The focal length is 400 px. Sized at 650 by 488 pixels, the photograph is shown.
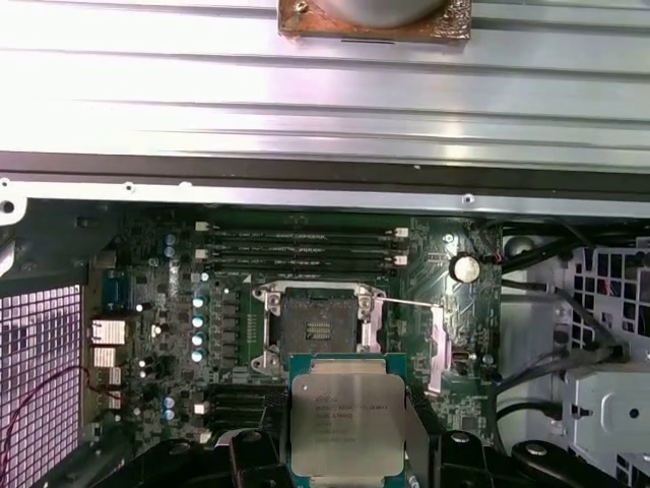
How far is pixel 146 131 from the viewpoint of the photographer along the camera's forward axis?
1.082ft

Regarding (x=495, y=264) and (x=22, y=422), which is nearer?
(x=22, y=422)

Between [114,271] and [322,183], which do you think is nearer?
[322,183]

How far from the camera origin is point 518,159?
337 millimetres

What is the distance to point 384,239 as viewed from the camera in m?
0.310

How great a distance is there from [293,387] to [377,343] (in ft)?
0.533

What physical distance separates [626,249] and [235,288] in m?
0.278

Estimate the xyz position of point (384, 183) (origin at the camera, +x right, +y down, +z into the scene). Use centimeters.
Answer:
(2.5, -2.6, 16.4)

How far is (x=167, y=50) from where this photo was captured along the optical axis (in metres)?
0.329

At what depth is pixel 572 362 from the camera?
9.79 inches

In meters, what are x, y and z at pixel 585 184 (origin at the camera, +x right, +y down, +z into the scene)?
(0.109, -0.026, 0.166)

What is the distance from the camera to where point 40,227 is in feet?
0.624

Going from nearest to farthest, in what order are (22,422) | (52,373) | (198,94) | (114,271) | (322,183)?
(322,183), (22,422), (52,373), (114,271), (198,94)

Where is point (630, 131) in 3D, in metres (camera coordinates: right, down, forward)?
(0.262, -0.099, 0.339)

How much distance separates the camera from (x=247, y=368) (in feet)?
1.026

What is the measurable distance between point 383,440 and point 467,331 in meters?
0.191

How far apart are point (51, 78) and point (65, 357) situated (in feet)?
0.749

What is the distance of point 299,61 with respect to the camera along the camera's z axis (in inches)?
13.12

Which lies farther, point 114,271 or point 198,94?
point 198,94

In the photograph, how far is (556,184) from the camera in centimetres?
16.5

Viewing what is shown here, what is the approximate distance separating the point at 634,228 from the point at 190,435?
36.4 cm

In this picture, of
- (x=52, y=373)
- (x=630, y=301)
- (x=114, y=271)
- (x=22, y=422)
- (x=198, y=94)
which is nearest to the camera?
(x=22, y=422)

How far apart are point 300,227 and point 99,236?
0.137m
